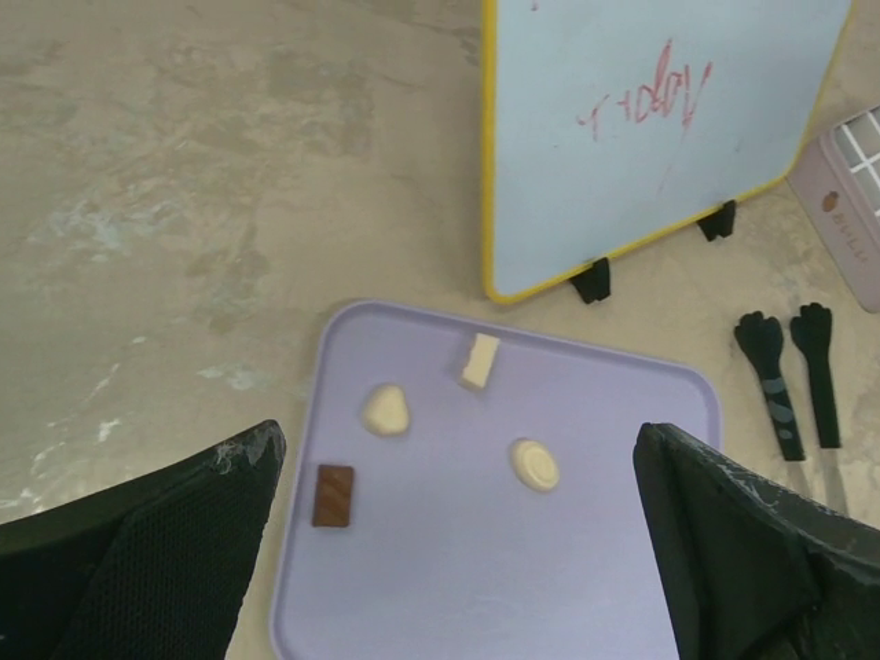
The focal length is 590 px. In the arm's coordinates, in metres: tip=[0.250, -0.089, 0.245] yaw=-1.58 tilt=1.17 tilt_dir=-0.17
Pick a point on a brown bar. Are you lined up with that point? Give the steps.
Brown bar: pixel (337, 475)
Going straight down, the gripper lands at: (347, 486)
Offset right in the image ≈ -0.006 m
Offset up in the image ≈ 0.006 m
Image right, in the arm's axes = (cos(yaw), sin(yaw)) = (cos(-1.58), sin(-1.58)) = (-0.009, -1.000)
Image up, in the arm's axes = (-sin(yaw), cos(yaw)) = (1.000, -0.009)
Move = offset right · image right + offset up · image up = -0.006 · (-0.009, -1.000) + 0.006 · (1.000, -0.009) = (0.006, 0.006) m
New position = tip + move = (0.250, -0.089) + (0.006, 0.006) = (0.256, -0.083) m
Length of the move = √(0.006² + 0.006²) = 0.008 m
Lined up (within 0.02 m)? 0.008 < 0.02, so yes
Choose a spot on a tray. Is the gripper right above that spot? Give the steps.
Tray: pixel (475, 569)
Going straight down, the gripper lands at: (347, 486)
Offset right in the image ≈ 0.084 m
Offset up in the image ≈ -0.047 m
Image right, in the arm's axes = (cos(yaw), sin(yaw)) = (cos(-1.58), sin(-1.58)) = (-0.009, -1.000)
Image up, in the arm's axes = (-sin(yaw), cos(yaw)) = (1.000, -0.009)
Move = offset right · image right + offset up · image up = 0.084 · (-0.009, -1.000) + (-0.047) · (1.000, -0.009) = (-0.048, -0.084) m
New position = tip + move = (0.250, -0.089) + (-0.048, -0.084) = (0.202, -0.173) m
Length of the move = √((-0.048)² + (-0.084)²) = 0.097 m
Lined up (within 0.02 m)? 0.097 ≥ 0.02, so no
